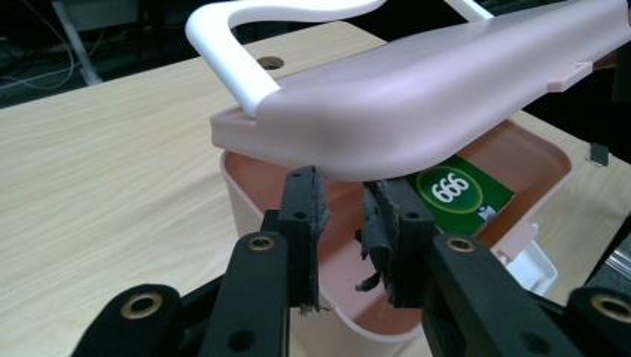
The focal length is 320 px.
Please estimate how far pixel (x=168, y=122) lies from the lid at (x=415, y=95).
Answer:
40.8 cm
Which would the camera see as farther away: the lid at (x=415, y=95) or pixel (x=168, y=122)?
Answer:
Pixel (x=168, y=122)
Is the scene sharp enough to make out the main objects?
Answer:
Yes, the main objects are clear enough to make out.
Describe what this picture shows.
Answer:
A black two-fingered gripper is in front of an open plastic container on a light wooden table, with its lid raised and a green packet marked 666 inside.
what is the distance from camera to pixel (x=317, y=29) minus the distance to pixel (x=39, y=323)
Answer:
42.2 cm
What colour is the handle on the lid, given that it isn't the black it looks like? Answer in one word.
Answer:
White
